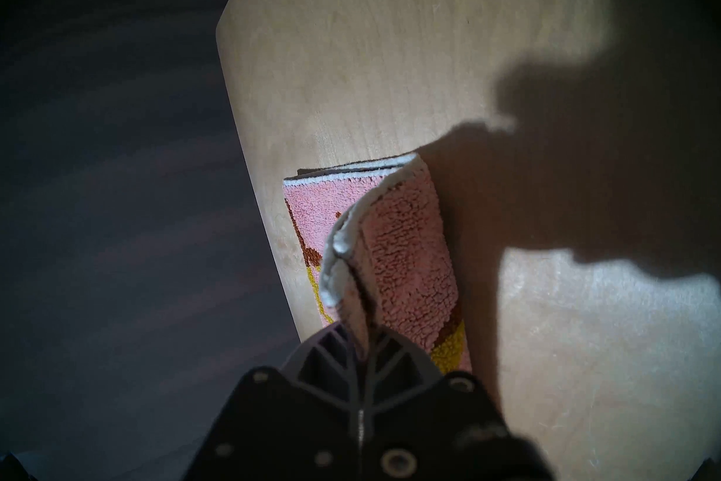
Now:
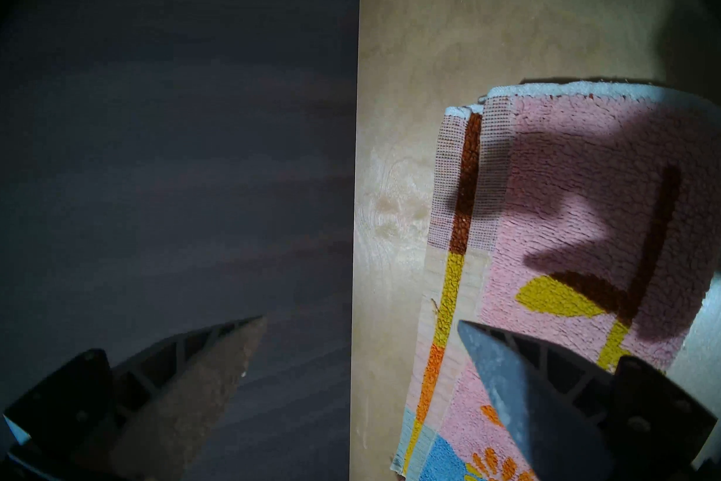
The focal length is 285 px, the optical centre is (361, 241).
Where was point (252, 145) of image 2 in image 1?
[214, 205]
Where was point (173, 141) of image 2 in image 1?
[149, 218]
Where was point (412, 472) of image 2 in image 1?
hidden
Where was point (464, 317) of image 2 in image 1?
[314, 308]
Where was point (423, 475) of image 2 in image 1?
hidden
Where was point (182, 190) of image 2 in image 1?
[165, 255]
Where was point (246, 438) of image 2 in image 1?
hidden
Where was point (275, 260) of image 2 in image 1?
[257, 294]
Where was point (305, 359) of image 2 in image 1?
hidden
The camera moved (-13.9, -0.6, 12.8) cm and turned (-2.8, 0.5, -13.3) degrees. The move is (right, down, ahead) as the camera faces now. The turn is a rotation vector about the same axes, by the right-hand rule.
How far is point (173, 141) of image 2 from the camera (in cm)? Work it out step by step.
Match in image 1: (149, 218)
Lens distortion: too large to triangulate
Depth by eye ≈ 61.7 cm
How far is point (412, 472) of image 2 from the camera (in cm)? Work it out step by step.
Match in image 1: hidden, so can't triangulate
Depth by eye ≈ 26.4 cm
